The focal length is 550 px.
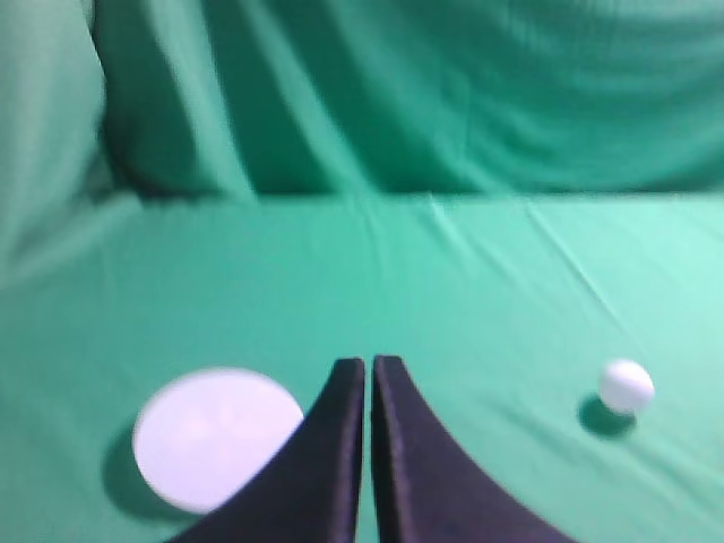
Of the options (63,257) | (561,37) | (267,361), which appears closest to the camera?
(267,361)

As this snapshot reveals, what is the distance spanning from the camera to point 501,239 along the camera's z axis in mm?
681

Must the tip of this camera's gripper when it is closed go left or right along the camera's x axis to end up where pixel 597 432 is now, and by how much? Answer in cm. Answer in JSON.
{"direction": "right", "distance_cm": 17.8}

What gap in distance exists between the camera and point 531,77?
70.7cm

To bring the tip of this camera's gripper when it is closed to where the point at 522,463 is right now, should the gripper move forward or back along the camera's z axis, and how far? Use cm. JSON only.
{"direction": "forward", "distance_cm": 28.1}

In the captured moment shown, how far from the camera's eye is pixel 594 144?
2.575 feet

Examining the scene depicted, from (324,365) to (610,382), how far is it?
0.746ft

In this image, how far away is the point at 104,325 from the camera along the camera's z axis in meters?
0.50

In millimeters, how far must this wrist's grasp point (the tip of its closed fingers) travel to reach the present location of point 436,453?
41

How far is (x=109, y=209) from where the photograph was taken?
0.67 m

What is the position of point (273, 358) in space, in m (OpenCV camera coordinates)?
(-0.077, 0.091, 0.480)

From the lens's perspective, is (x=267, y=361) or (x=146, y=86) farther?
(x=146, y=86)

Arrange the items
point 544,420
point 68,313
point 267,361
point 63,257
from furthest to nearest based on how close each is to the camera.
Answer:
point 63,257 > point 68,313 > point 267,361 > point 544,420

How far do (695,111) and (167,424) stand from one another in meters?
0.77

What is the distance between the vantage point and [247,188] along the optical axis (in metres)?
0.74

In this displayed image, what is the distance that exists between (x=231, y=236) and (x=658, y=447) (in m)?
0.47

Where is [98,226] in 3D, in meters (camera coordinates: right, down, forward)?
(-0.302, -0.029, 0.642)

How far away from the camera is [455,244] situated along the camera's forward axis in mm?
662

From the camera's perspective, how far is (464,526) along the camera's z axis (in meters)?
0.06

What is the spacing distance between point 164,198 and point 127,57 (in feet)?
0.60

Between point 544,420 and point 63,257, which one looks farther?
point 63,257

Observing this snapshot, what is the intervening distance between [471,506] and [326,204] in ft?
2.23

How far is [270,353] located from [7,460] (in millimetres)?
199

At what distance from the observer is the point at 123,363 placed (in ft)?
1.52

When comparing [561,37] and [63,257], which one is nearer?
[63,257]

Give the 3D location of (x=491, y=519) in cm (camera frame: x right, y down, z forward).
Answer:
(1.5, 3.1, 6.4)

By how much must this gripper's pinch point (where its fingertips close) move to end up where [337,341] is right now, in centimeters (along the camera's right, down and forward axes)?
(-2.4, 4.9, 38.2)
